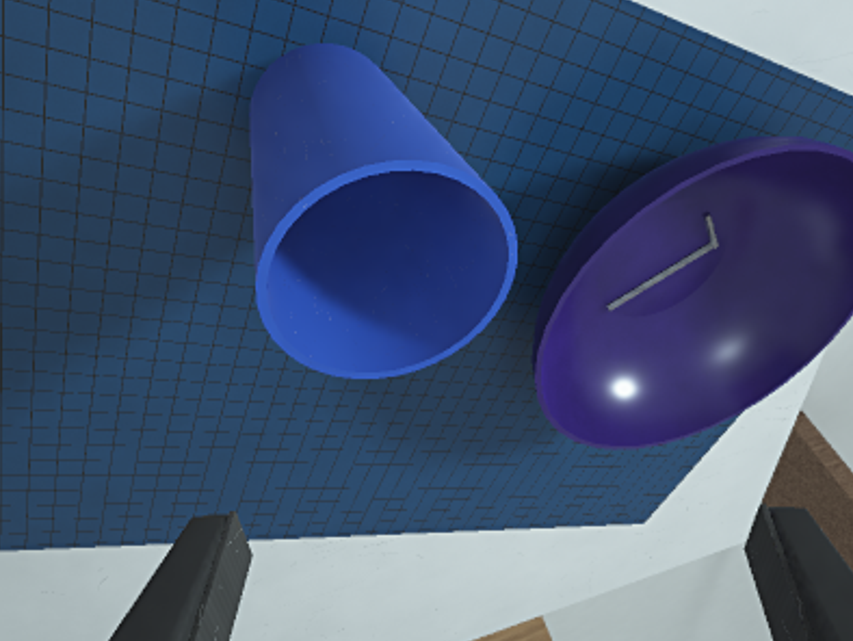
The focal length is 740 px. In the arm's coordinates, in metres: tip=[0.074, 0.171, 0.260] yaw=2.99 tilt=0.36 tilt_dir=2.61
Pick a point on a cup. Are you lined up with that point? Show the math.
Cup: at (373, 237)
Going straight down, the gripper lands at: (309, 81)
Gap right in the image ~ 0.010 m
Gap up in the image ~ -0.055 m
Image right, in the arm's axes = (cos(yaw), sin(yaw)) = (cos(2.99), sin(2.99)) = (-0.989, 0.151)
Image up, in the arm's axes = (-sin(yaw), cos(yaw)) = (-0.151, -0.989)
Move = gap right * image right + gap up * image up = 0.010 * (-0.989, 0.151) + (-0.055) * (-0.151, -0.989) = (-0.002, 0.056) m
Goal = tip + move = (0.074, 0.171) + (-0.002, 0.056) = (0.072, 0.227) m
Length of the move = sqrt((-0.002)**2 + 0.056**2) = 0.056 m
Lined up (within 0.02 m)? 0.056 >= 0.02, so no
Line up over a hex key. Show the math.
Hex key: at (674, 267)
Going straight down, the gripper lands at: (309, 81)
Gap right in the image ~ 0.173 m
Gap up in the image ~ -0.142 m
Image right, in the arm's axes = (cos(yaw), sin(yaw)) = (cos(2.99), sin(2.99)) = (-0.989, 0.151)
Image up, in the arm's axes = (-sin(yaw), cos(yaw)) = (-0.151, -0.989)
Move = gap right * image right + gap up * image up = 0.173 * (-0.989, 0.151) + (-0.142) * (-0.151, -0.989) = (-0.150, 0.167) m
Goal = tip + move = (0.074, 0.171) + (-0.150, 0.167) = (-0.076, 0.338) m
Length of the move = sqrt((-0.150)**2 + 0.167**2) = 0.224 m
Lined up to begin with (within 0.02 m)? 0.224 >= 0.02, so no
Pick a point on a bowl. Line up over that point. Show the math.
Bowl: at (715, 304)
Going straight down, the gripper lands at: (309, 81)
Gap right in the image ~ 0.207 m
Gap up in the image ~ -0.179 m
Image right, in the arm's axes = (cos(yaw), sin(yaw)) = (cos(2.99), sin(2.99)) = (-0.989, 0.151)
Image up, in the arm's axes = (-sin(yaw), cos(yaw)) = (-0.151, -0.989)
Move = gap right * image right + gap up * image up = 0.207 * (-0.989, 0.151) + (-0.179) * (-0.151, -0.989) = (-0.178, 0.208) m
Goal = tip + move = (0.074, 0.171) + (-0.178, 0.208) = (-0.104, 0.379) m
Length of the move = sqrt((-0.178)**2 + 0.208**2) = 0.274 m
Lined up to begin with (within 0.02 m)? 0.274 >= 0.02, so no
